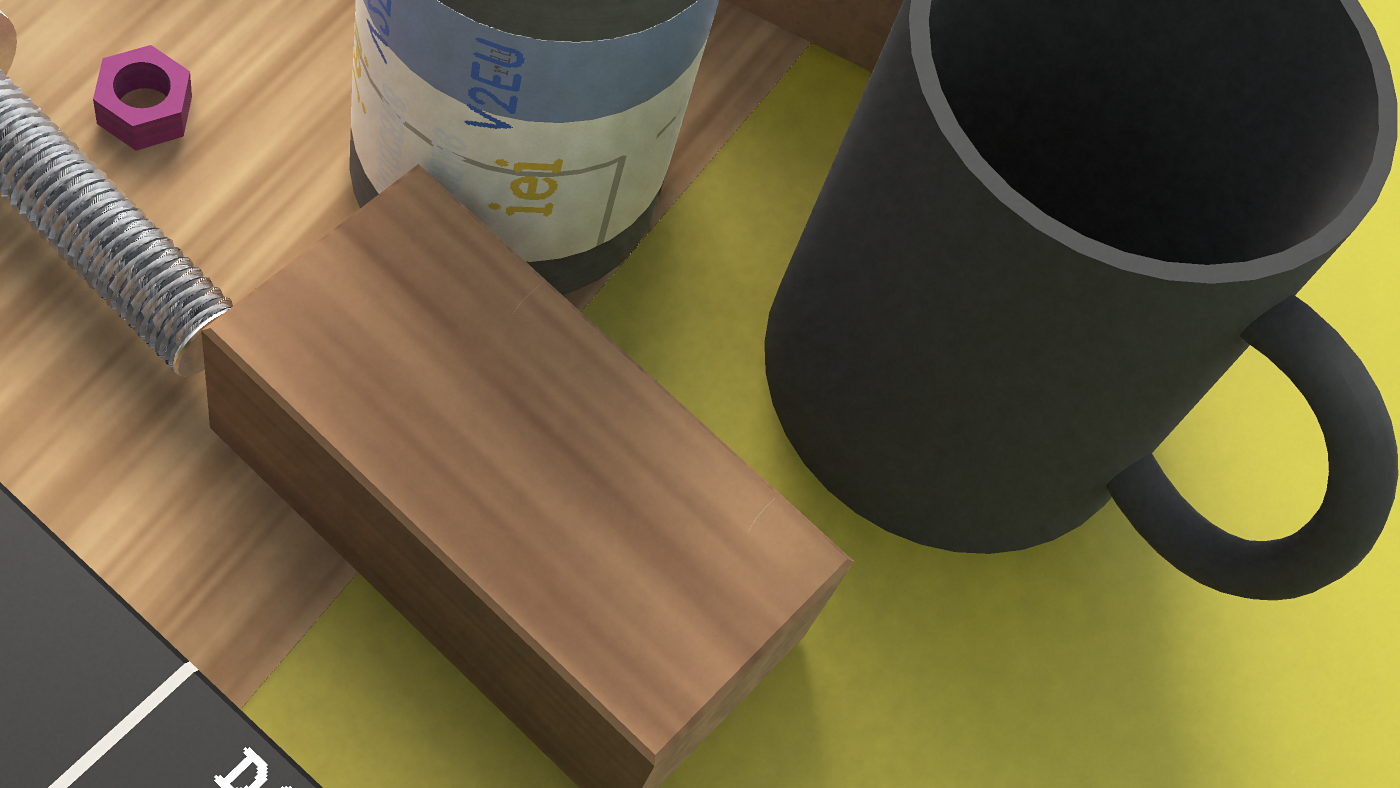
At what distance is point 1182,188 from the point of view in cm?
36.0

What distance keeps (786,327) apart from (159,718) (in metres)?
0.15

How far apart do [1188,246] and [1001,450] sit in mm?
63

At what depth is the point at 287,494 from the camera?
1.128ft

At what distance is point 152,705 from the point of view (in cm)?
24.7

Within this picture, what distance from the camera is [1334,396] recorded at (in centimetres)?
29.3

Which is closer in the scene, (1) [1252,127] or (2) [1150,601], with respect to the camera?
(1) [1252,127]

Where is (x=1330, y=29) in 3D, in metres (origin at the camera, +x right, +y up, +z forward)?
(0.098, 0.057, 0.311)

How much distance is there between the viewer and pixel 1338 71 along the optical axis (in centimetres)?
31.2

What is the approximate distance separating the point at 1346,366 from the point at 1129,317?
0.111ft

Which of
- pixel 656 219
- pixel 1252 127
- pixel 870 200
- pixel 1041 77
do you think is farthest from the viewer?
pixel 656 219

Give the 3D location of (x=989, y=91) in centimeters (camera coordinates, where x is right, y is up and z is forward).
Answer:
(5.2, 5.5, 36.2)

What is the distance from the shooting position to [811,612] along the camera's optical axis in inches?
12.87

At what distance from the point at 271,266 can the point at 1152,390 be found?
0.16m

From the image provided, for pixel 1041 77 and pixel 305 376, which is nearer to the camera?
pixel 305 376

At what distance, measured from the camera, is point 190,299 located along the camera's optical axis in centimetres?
33.8

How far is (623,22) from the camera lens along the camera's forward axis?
30.2 cm
